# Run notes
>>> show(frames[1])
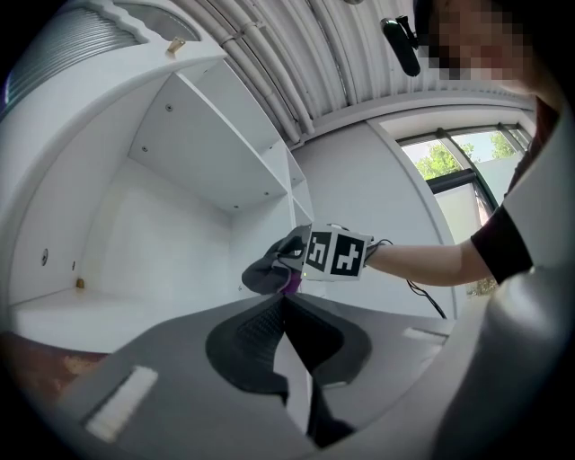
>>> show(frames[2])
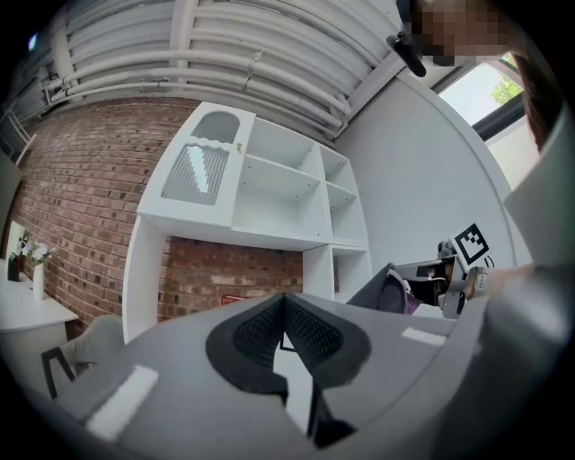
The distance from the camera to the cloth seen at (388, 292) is 20.0cm.
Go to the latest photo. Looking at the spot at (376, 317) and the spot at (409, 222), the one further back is the spot at (409, 222).
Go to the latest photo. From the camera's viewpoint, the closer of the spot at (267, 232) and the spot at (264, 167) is the spot at (267, 232).
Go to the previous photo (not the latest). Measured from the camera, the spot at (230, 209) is 46.5cm away.
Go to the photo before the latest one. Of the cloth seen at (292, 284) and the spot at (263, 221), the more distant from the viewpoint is the spot at (263, 221).
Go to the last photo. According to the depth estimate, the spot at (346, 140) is 139.1cm from the camera.
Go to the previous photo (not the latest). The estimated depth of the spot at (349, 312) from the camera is 7.2cm.
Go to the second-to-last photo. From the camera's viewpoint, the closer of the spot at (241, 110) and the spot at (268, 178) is the spot at (268, 178).
